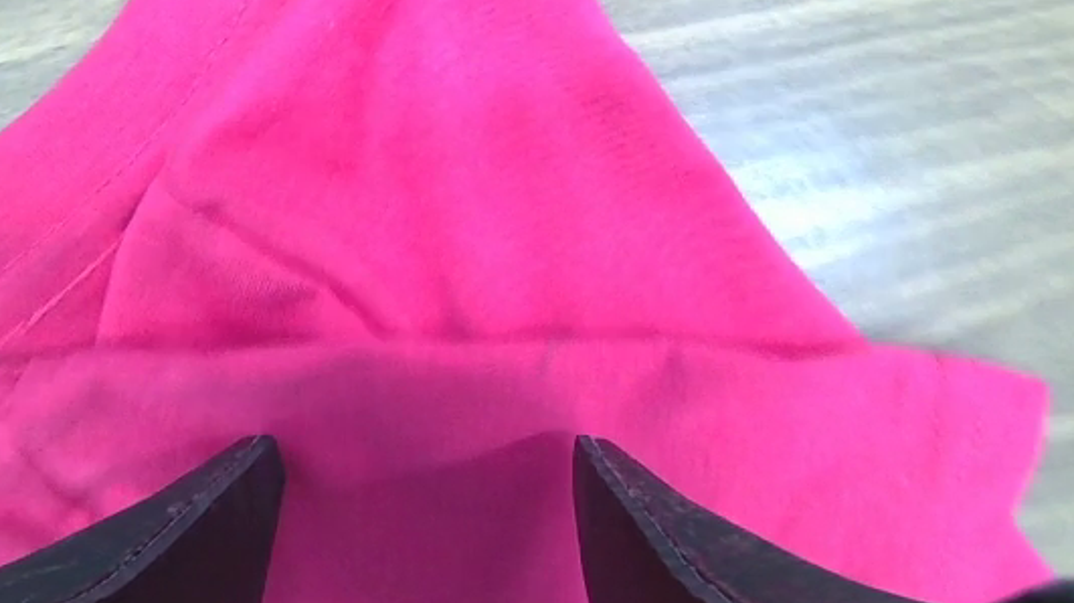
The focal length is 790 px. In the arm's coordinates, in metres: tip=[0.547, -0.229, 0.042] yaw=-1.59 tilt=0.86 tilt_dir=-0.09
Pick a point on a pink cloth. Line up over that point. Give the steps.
Pink cloth: pixel (359, 201)
Going straight down, the gripper lands at: (425, 449)
Gap right in the image ≈ -0.013 m
Gap up in the image ≈ 0.048 m
Image right, in the arm's axes = (cos(yaw), sin(yaw)) = (cos(-1.59), sin(-1.59)) = (-0.019, -1.000)
Image up, in the arm's axes = (-sin(yaw), cos(yaw)) = (1.000, -0.019)
Move = gap right × image right + gap up × image up = -0.013 × (-0.019, -1.000) + 0.048 × (1.000, -0.019) = (0.048, 0.012) m
Target = tip + move = (0.547, -0.229) + (0.048, 0.012) = (0.595, -0.217) m
Distance to move = √(0.048² + 0.012²) = 0.049 m
Already lined up (within 0.02 m)? 0.049 ≥ 0.02, so no
